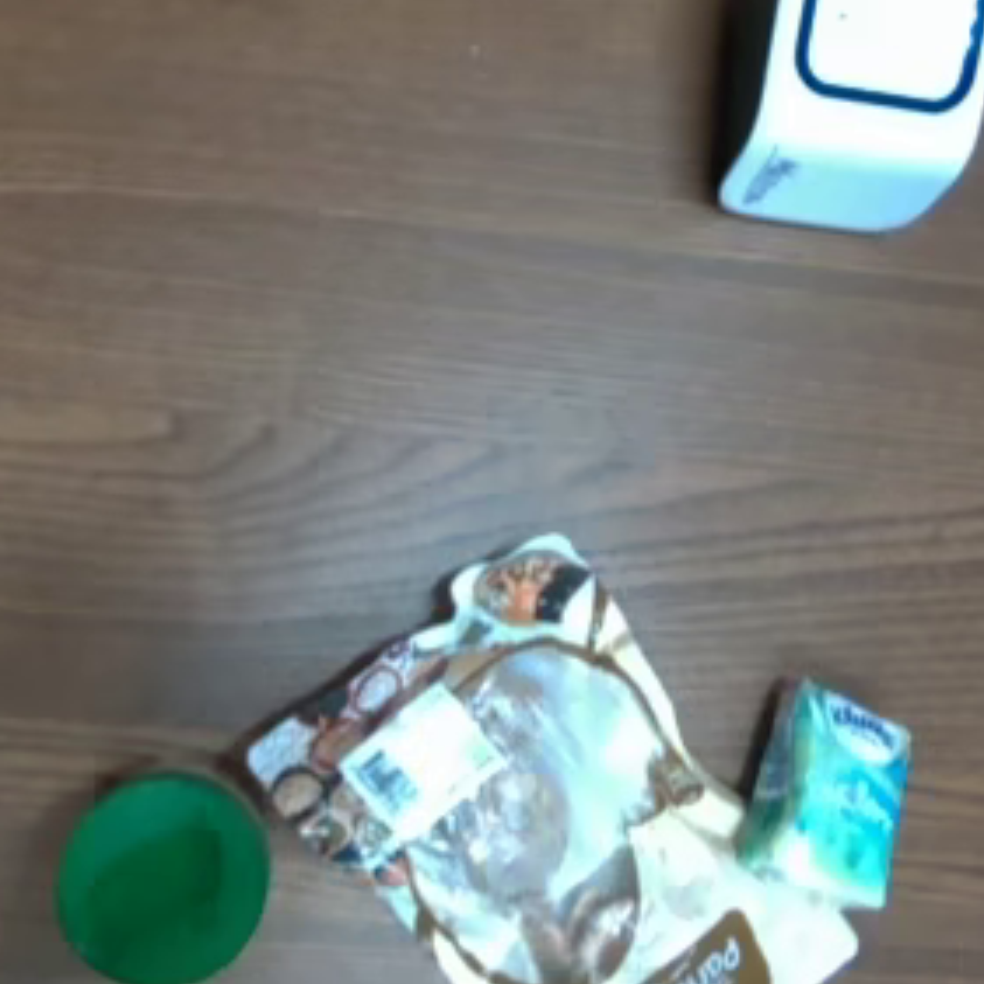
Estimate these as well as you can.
- the teal packet located at column 817, row 842 grip opening: 5.4 centimetres.
- range to the teal packet located at column 817, row 842: 42.3 centimetres.
